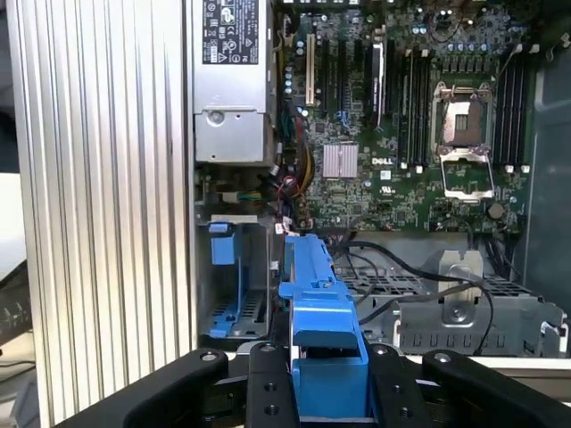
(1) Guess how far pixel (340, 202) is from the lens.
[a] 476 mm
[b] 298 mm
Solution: [a] 476 mm
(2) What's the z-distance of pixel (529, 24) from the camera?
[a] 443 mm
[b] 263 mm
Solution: [a] 443 mm
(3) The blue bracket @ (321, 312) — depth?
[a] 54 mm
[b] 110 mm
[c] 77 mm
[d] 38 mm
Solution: [b] 110 mm
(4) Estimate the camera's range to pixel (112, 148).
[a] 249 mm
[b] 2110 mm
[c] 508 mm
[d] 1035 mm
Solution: [c] 508 mm
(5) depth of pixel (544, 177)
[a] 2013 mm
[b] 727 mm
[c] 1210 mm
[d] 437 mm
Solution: [d] 437 mm
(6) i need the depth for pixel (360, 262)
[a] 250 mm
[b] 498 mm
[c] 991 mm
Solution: [b] 498 mm
